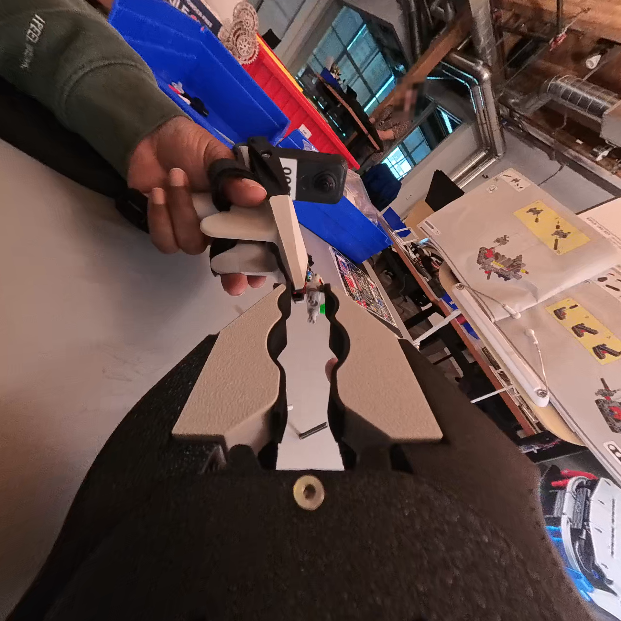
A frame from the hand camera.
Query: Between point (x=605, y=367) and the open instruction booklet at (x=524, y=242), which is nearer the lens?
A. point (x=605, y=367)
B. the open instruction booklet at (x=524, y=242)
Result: A. point (x=605, y=367)
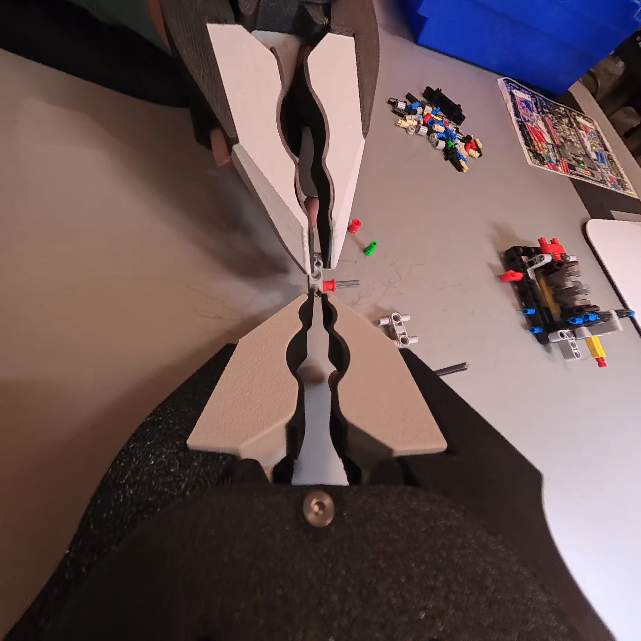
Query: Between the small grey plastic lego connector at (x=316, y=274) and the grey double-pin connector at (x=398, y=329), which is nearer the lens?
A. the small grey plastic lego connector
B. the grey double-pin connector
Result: A. the small grey plastic lego connector
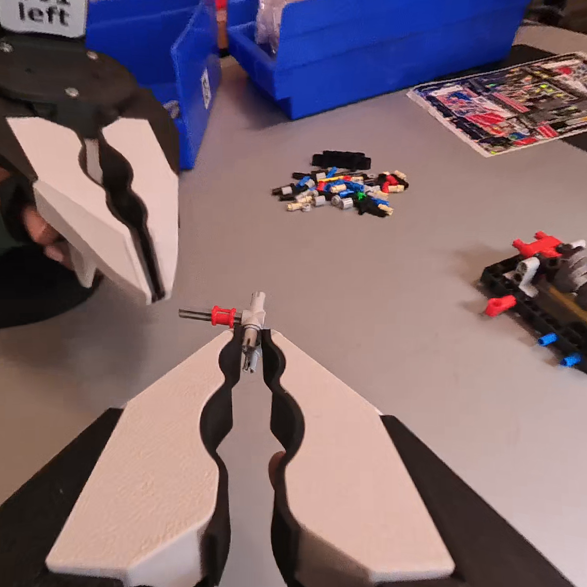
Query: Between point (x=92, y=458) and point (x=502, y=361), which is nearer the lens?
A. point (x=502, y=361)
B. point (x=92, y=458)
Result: B. point (x=92, y=458)
